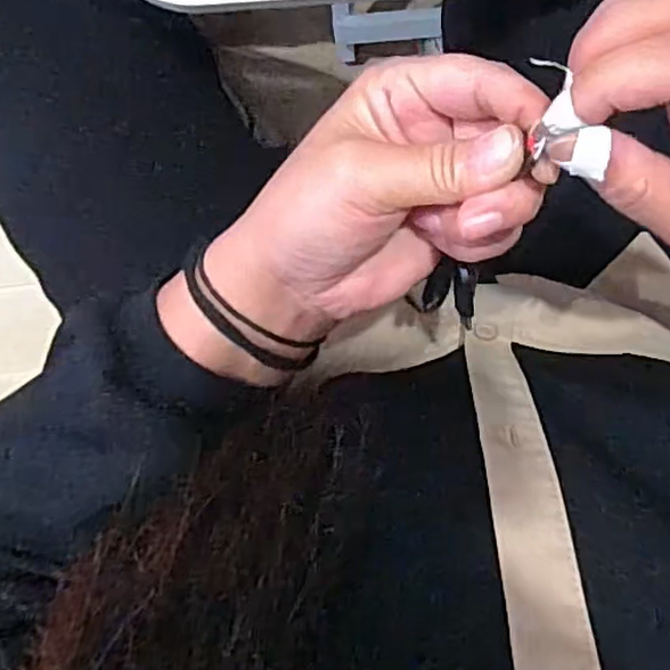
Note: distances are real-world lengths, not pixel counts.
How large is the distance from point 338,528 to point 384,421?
0.160 ft

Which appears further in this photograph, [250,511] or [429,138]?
[250,511]

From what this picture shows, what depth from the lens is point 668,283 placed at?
43.7cm

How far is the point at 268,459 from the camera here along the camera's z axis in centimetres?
33.8

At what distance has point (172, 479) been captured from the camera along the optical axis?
12.74 inches

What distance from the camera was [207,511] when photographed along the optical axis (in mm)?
326

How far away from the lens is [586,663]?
8.42 inches

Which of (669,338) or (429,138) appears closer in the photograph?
(429,138)

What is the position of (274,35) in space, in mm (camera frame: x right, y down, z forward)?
(-74, -360, 848)

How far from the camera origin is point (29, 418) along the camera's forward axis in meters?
0.336

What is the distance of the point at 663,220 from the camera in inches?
7.99

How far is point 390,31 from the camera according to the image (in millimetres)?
799

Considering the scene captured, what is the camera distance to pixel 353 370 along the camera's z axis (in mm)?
361

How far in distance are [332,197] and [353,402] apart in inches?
5.63

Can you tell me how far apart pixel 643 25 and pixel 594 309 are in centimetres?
20.7

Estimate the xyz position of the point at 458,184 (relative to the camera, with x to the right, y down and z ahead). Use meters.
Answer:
(0.039, -0.047, 0.222)

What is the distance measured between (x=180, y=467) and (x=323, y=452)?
0.060m

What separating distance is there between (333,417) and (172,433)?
0.069 m

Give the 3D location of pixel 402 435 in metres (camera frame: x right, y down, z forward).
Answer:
(0.034, 0.045, 0.354)

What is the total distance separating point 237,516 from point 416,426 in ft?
0.281
